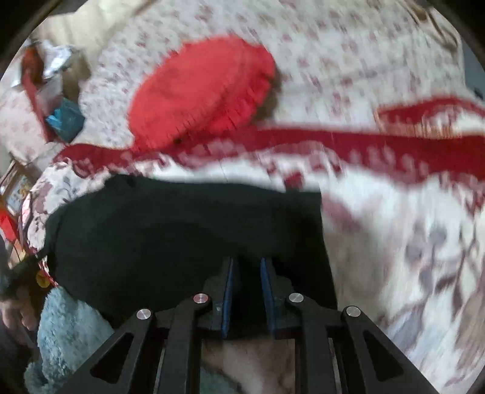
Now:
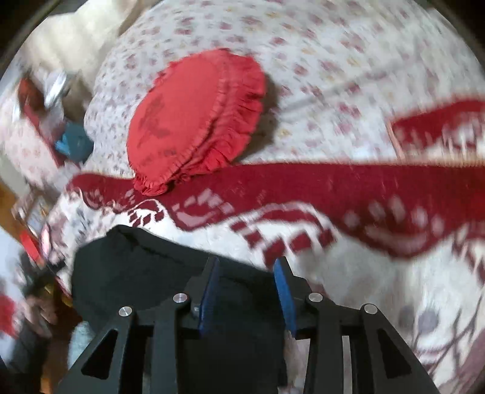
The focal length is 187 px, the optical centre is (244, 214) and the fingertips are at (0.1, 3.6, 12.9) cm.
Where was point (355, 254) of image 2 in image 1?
[364, 180]
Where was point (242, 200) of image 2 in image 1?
[254, 142]
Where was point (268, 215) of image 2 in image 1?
[282, 152]
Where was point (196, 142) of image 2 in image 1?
[209, 105]
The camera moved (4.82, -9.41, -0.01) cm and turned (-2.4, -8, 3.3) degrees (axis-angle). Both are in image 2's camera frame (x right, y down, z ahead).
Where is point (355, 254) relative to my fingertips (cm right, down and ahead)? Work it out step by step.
In image 1: (364, 180)
Lens distortion: too large to triangulate
Depth ≈ 15.4 cm
Right of the camera ≈ 10.7 cm
Down from the camera ≈ 3.8 cm
From the fingertips = (right, down, depth) - fingertips = (10.7, 3.8, 15.4) - (0.1, 3.6, 12.9) = (10.6, 0.2, 2.5) cm
Between the fingers? no
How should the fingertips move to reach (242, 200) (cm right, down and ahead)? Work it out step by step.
In image 1: (254, 142)
Lens distortion: small
With the camera's turn undone = (254, 142) rotated by (2.4, 8, -3.3) degrees = (276, 130)
Disparity in y = 130 - 200 = -70 px
Pixels from centre = 130 - 214 = -84 px
Depth = (focal length * move down - pixels from centre * move ahead) / disparity = (187 * (-9.41) - (-84) * (-0.01)) / (-70) = (-1759.67 - 0.84) / (-70) = -1760.51 / (-70) = 25.2 cm
Right of the camera = (x - centre x) * depth / focal length = (242 - 244) * 25.2 / 187 = -0.3 cm
Down from the camera = (y - centre y) * depth / focal length = (200 - 214) * 25.2 / 187 = -1.9 cm
From the fingertips = (right, down, depth) - fingertips = (-0.3, -1.9, 25.2) - (0.1, 3.6, 12.9) = (-0.4, -5.5, 12.3) cm
Between the fingers? no
